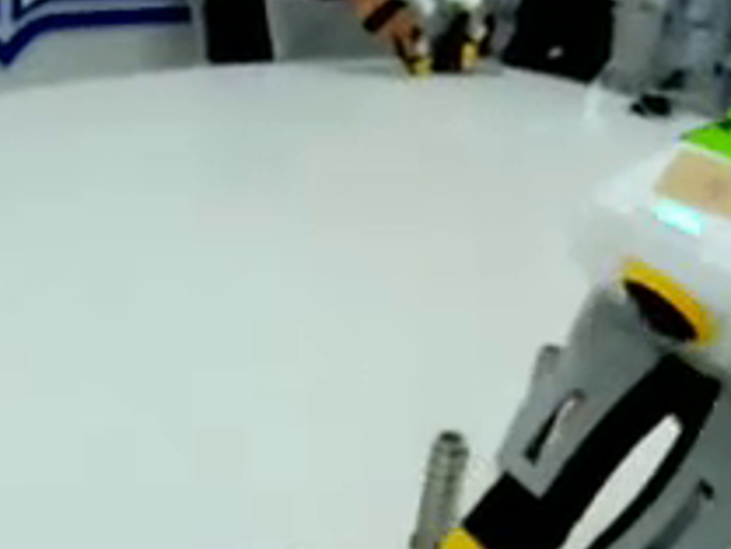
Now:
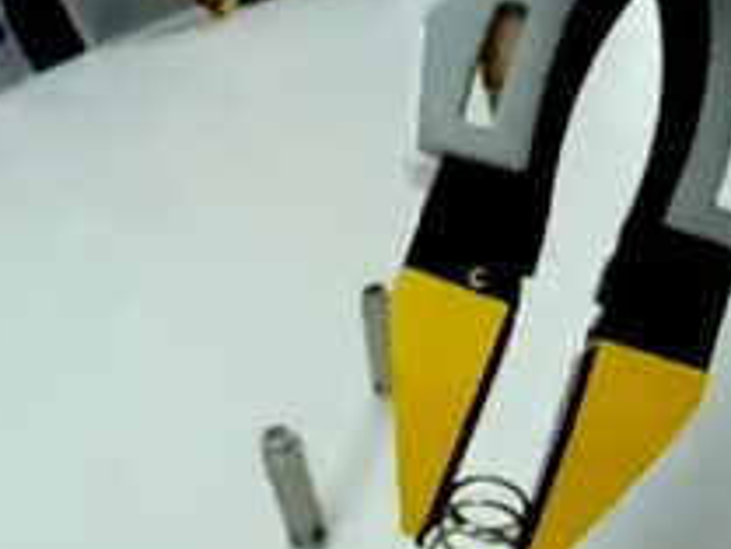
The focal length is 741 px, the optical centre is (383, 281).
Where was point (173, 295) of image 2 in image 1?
[331, 303]
